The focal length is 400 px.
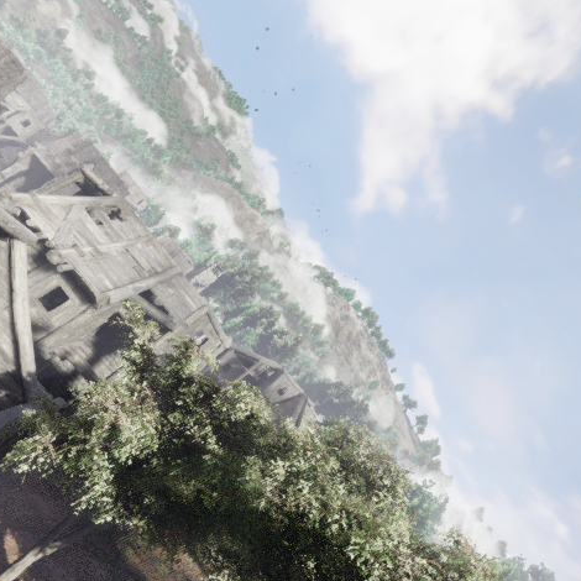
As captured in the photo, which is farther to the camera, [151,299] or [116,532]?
[151,299]

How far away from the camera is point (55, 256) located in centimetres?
1524

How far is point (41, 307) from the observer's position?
15.8 metres

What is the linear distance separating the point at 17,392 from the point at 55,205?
26.8 feet

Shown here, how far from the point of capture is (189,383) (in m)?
10.8

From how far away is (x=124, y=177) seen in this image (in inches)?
3273

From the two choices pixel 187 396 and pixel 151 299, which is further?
pixel 151 299

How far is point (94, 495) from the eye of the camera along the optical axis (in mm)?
9679

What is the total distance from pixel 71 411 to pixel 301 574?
13.6 m

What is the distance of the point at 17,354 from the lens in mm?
12138

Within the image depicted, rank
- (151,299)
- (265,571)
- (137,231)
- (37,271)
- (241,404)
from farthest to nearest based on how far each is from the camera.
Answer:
(151,299)
(137,231)
(37,271)
(241,404)
(265,571)

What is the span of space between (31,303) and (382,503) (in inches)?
562

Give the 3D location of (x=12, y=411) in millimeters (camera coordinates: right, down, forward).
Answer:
(-7171, 3181, 10762)

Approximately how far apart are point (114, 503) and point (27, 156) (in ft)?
149

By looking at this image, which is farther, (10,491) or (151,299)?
(151,299)

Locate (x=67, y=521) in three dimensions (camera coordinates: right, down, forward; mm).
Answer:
(-5882, 6163, 10741)

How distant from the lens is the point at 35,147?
43866 millimetres

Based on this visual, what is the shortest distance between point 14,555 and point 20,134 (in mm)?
53793

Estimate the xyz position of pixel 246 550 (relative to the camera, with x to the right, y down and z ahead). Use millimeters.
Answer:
(-904, 5518, 8214)

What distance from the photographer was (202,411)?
33.3 feet

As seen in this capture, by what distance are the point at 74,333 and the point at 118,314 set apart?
2.94 meters

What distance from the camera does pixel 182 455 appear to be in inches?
425

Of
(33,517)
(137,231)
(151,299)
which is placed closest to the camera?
(33,517)
